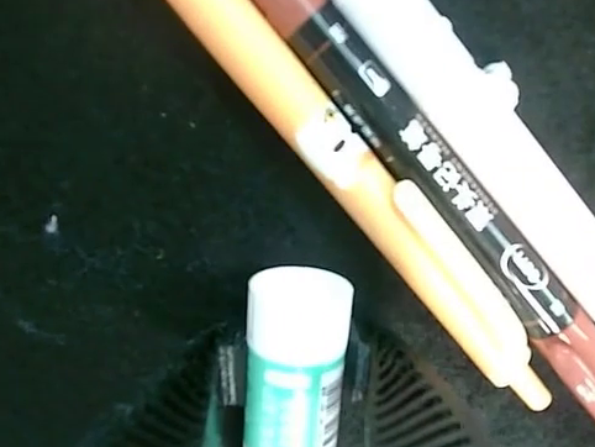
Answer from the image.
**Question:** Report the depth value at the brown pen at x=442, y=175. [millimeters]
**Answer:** Around 105 mm.

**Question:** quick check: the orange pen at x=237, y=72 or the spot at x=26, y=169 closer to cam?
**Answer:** The orange pen at x=237, y=72.

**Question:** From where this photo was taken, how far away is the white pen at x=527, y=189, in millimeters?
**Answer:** Around 105 mm.

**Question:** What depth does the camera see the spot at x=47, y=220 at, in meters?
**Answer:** Around 0.125 m.

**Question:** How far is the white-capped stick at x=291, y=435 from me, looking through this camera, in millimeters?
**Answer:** Around 113 mm.

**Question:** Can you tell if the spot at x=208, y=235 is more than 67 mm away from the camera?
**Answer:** Yes.

